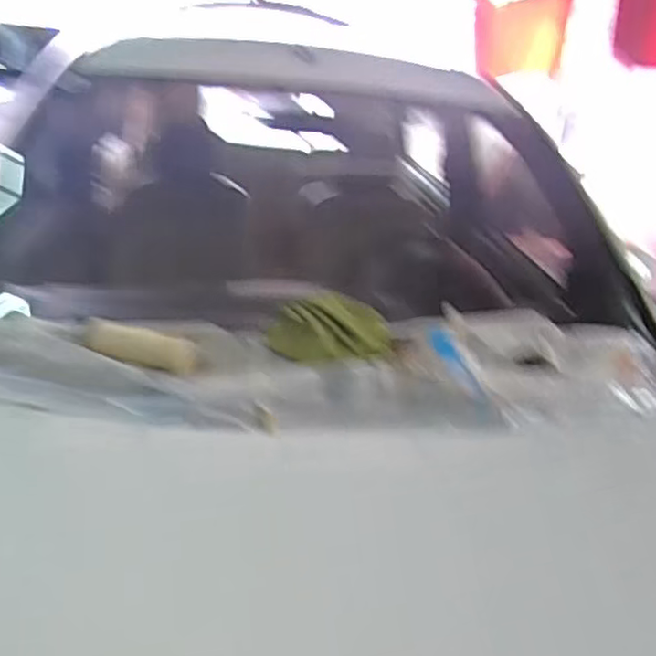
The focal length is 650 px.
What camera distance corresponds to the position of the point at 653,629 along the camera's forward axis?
3.790 feet

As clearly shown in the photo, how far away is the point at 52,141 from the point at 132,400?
1.590m

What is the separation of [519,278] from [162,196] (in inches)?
48.99

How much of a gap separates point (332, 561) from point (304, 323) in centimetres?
36.0

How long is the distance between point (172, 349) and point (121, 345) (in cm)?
7.8

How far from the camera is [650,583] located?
113.0 centimetres

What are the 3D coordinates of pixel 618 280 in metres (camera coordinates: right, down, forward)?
(0.629, -0.104, 1.404)

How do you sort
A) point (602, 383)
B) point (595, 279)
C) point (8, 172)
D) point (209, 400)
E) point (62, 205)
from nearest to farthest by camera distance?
point (209, 400) < point (602, 383) < point (595, 279) < point (8, 172) < point (62, 205)

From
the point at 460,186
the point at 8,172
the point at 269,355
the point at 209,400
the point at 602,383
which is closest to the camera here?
the point at 209,400

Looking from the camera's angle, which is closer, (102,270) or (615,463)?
(615,463)

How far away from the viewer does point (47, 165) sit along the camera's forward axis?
7.144 feet

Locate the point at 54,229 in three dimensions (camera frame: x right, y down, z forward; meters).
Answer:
(-0.918, -0.329, 2.171)

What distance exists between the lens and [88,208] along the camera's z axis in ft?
7.311

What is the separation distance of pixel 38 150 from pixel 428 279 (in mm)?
1404

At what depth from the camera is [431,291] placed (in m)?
1.602

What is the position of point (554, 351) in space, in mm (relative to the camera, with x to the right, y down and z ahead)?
(406, 42, 1163)

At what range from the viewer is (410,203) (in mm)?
2785

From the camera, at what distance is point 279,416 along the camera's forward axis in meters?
0.913

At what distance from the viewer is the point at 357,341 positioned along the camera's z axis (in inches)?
40.36

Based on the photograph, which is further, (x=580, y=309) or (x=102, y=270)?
(x=102, y=270)

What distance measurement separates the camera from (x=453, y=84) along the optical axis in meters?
2.298

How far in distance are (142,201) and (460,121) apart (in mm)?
1194

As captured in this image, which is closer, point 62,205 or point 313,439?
point 313,439
